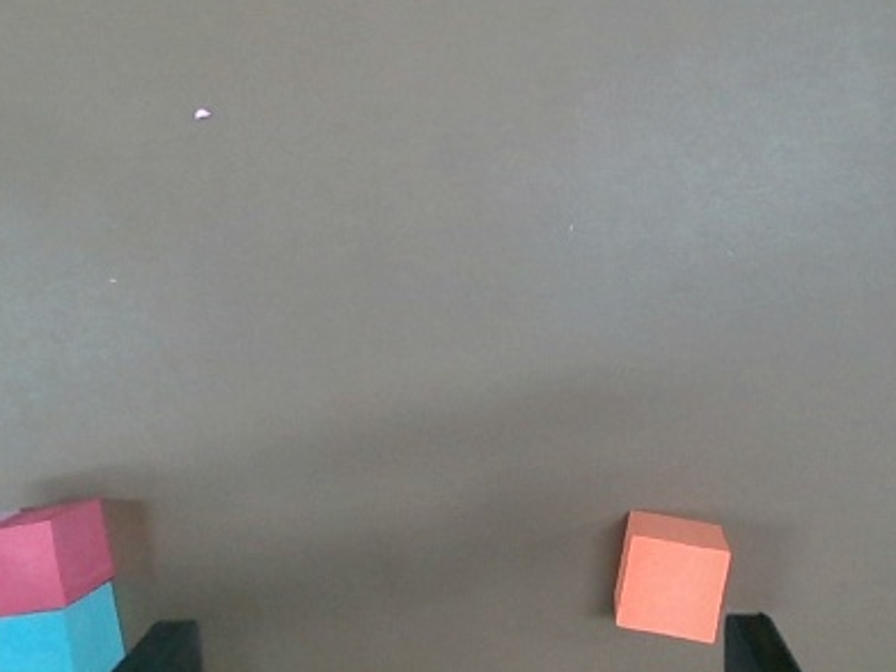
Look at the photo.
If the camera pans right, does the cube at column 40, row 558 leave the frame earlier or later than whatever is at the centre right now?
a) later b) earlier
b
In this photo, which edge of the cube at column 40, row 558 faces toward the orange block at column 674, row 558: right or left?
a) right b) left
a
